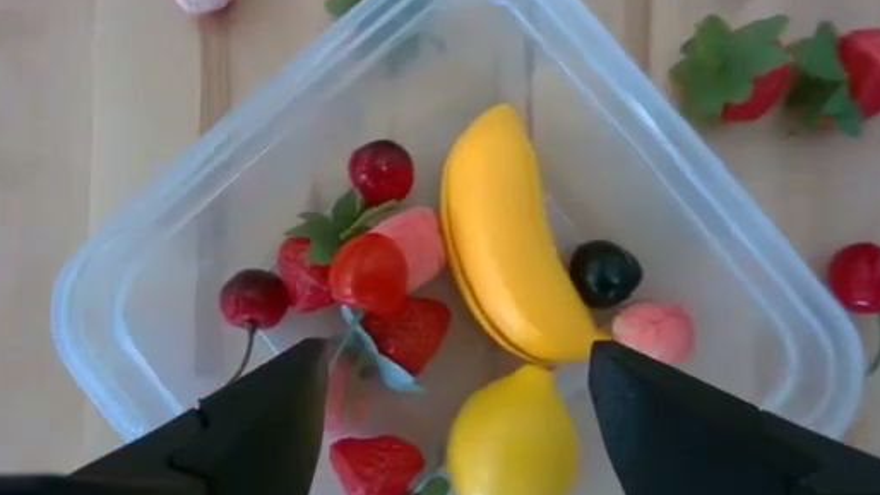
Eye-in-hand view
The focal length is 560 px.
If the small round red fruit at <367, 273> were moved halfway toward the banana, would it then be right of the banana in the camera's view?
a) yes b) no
b
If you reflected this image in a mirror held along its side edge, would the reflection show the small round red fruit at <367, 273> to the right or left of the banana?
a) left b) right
b
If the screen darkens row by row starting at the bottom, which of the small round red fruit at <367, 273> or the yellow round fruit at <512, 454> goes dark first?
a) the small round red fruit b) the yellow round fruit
b
